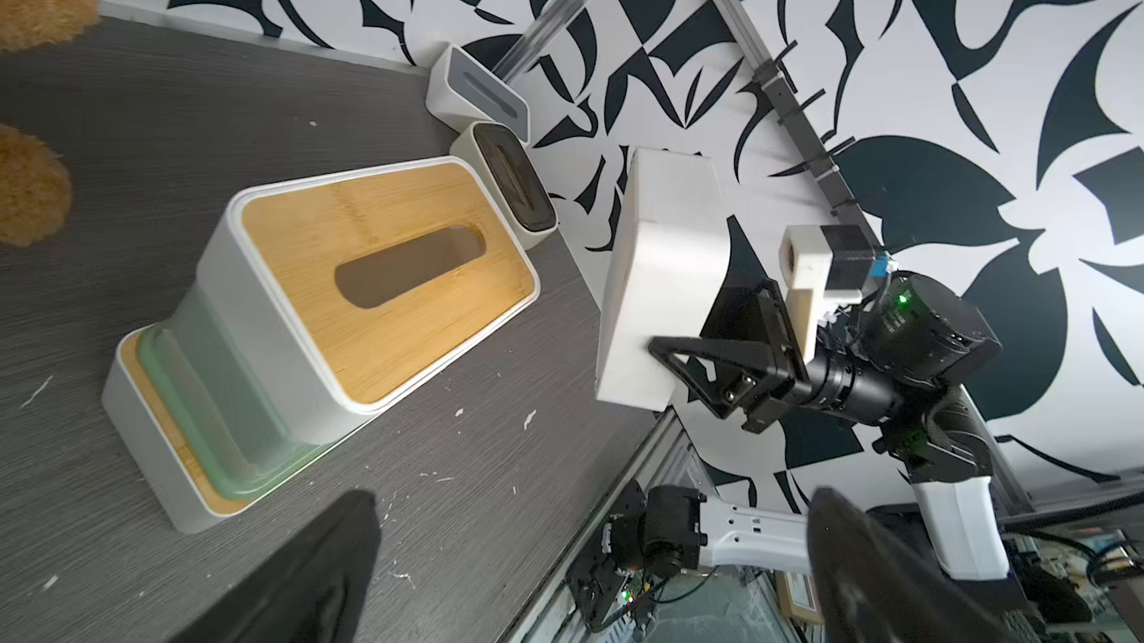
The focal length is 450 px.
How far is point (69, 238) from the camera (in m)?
0.353
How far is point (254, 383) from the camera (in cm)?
24.1
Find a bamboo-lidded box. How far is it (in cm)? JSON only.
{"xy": [364, 271], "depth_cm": 24.9}
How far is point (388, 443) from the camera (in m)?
0.467
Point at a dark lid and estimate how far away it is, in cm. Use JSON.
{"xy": [523, 191], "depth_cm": 72.8}
